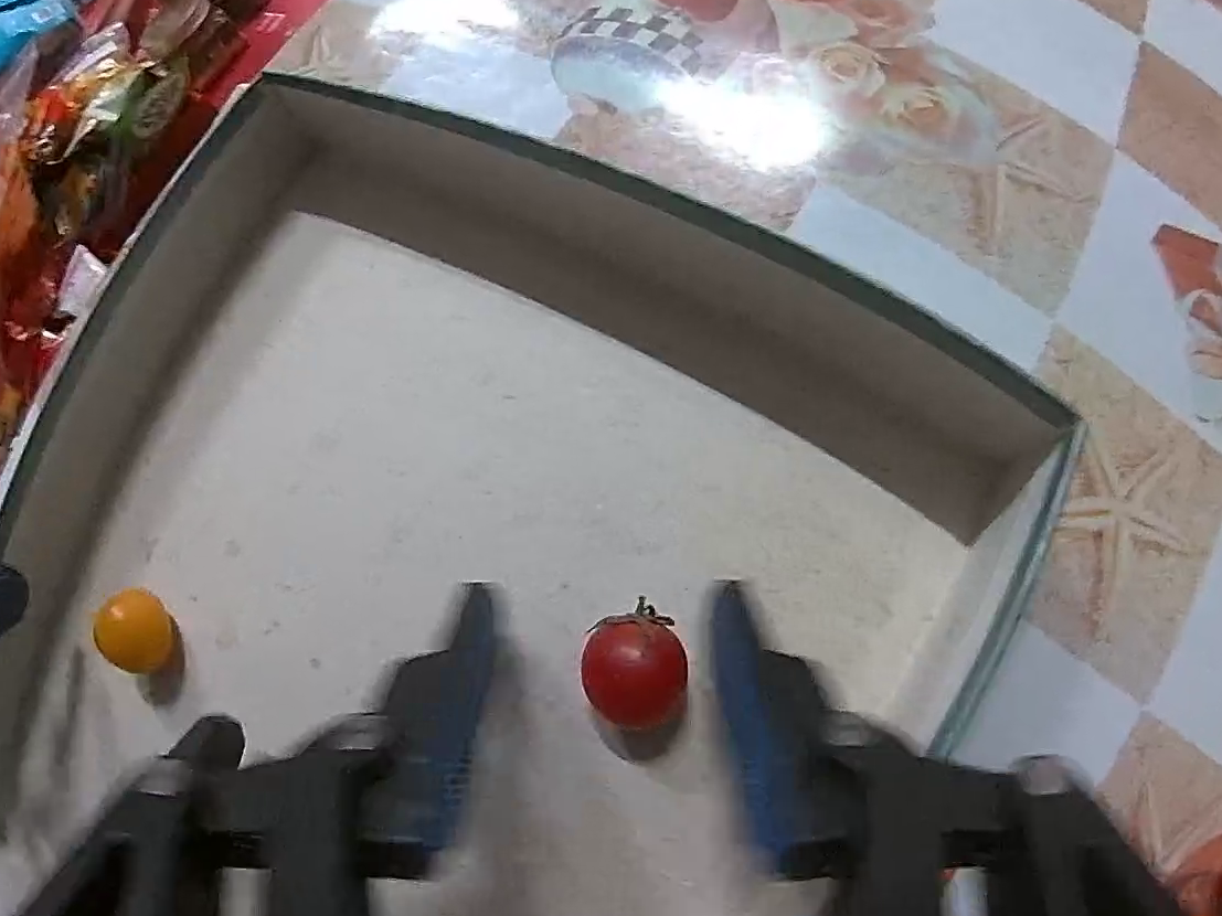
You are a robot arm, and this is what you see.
<question>Which way does the yellow tomato at (133, 630) travel if it's shoved inward, toward the photo's middle, left or right?</question>
<answer>right</answer>
<question>Viewing this photo the right way up, on which side of the red tomato at (635, 669) does the yellow tomato at (133, 630) appear: left or right?</question>
<answer>left</answer>
